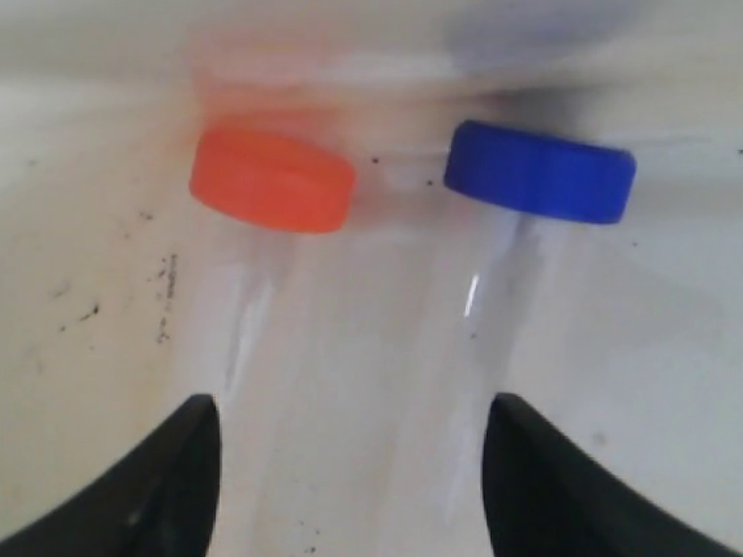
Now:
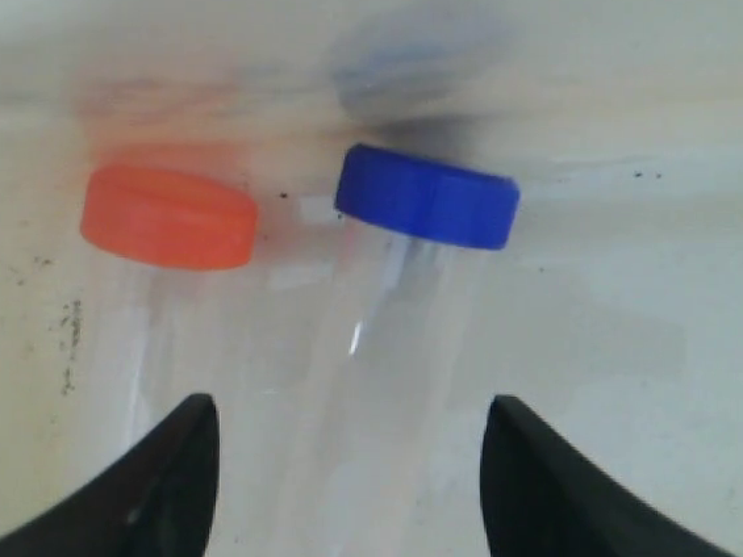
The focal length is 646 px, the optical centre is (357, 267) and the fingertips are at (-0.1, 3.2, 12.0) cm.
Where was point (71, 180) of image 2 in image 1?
[181, 141]
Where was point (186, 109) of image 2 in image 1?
[292, 75]
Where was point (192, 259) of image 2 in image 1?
[292, 222]
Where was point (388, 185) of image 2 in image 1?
[501, 164]
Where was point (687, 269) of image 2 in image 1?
out of view
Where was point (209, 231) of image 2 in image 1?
[311, 193]
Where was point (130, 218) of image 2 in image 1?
[236, 180]
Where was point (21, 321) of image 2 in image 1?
[125, 272]
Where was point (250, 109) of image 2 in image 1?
[355, 78]
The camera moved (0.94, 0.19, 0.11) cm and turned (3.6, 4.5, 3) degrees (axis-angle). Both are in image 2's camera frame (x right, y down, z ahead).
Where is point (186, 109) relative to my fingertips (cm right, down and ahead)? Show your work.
Same point in image 1: (292, 75)
Lens distortion: small
Without the rotation = (292, 75) rotated by (-3.6, -4.5, -3) degrees = (233, 121)
Disparity in x = 233 - 186 = 47 px
Pixels from centre = 233 - 357 = -124 px
Depth = (focal length * move right - pixels from centre * move ahead) / disparity = (646 * 0.94 - (-124) * 0.11) / 47 = (607.24 - (-13.64)) / 47 = 620.88 / 47 = 13.2 cm
Right of the camera = (x - centre x) * depth / focal length = (186 - 357) * 13.2 / 646 = -3.5 cm
Down from the camera = (y - centre y) * depth / focal length = (109 - 267) * 13.2 / 646 = -3.2 cm
From the fingertips = (right, down, depth) - fingertips = (-3.5, -3.2, 13.2) - (-0.1, 3.2, 12.0) = (-3.4, -6.4, 1.2) cm
Would the fingertips close on that exact spot? no
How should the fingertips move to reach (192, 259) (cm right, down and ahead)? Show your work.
Same point in image 1: (292, 222)
Lens distortion: small
Without the rotation = (292, 222) rotated by (-3.6, -4.5, -3) degrees = (239, 267)
Disparity in x = 239 - 192 = 47 px
Pixels from centre = 239 - 357 = -118 px
Depth = (focal length * move right - pixels from centre * move ahead) / disparity = (646 * 0.94 - (-118) * 0.11) / 47 = (607.24 - (-12.98)) / 47 = 620.22 / 47 = 13.2 cm
Right of the camera = (x - centre x) * depth / focal length = (192 - 357) * 13.2 / 646 = -3.4 cm
Down from the camera = (y - centre y) * depth / focal length = (259 - 267) * 13.2 / 646 = -0.2 cm
From the fingertips = (right, down, depth) - fingertips = (-3.4, -0.2, 13.2) - (-0.1, 3.2, 12.0) = (-3.3, -3.4, 1.2) cm
Would the fingertips close on that exact spot? no
